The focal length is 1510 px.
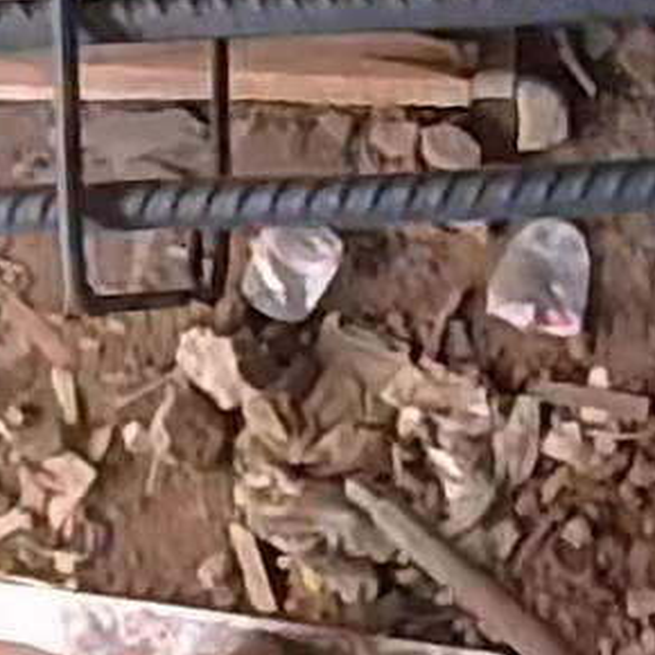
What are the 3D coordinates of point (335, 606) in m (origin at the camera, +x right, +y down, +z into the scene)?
(0.007, 0.271, 1.459)

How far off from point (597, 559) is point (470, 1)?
23.83 inches

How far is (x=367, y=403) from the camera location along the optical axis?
144.6 centimetres

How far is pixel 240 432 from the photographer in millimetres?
1466

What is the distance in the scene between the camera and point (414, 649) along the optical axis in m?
1.443

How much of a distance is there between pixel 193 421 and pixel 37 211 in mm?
253

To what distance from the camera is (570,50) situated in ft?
4.677

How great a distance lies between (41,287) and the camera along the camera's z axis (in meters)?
1.519

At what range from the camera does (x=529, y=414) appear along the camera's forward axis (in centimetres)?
143.4

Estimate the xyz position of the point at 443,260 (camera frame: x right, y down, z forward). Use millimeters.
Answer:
(112, -64, 1457)

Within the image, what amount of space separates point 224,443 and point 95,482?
139 mm

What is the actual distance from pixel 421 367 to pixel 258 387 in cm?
15.6

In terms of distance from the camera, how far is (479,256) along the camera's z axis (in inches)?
57.06

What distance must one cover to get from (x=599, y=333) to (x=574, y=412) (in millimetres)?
79

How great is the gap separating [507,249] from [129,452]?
0.419 meters

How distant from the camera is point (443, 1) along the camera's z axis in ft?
3.408

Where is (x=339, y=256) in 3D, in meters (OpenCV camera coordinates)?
(0.012, -0.068, 1.466)

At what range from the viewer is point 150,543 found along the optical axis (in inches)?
59.17
